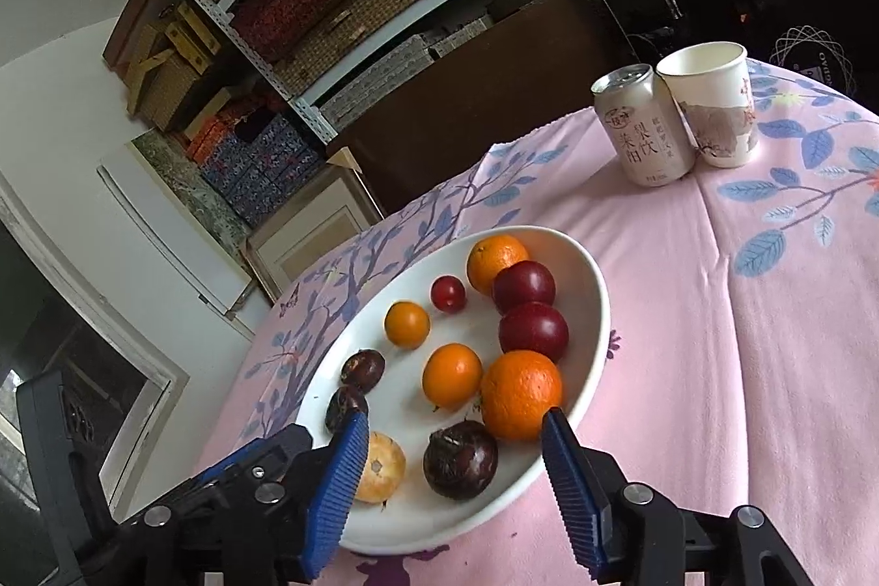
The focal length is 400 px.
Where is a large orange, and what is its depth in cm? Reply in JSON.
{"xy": [491, 254], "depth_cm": 27.5}
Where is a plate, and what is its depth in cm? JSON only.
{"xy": [415, 519], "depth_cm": 20.3}
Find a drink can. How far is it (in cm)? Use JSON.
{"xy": [636, 110], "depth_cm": 24.0}
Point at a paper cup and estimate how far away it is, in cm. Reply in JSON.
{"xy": [708, 81], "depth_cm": 19.0}
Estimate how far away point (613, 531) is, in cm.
6.9
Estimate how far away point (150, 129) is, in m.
1.15
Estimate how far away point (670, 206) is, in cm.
25.8
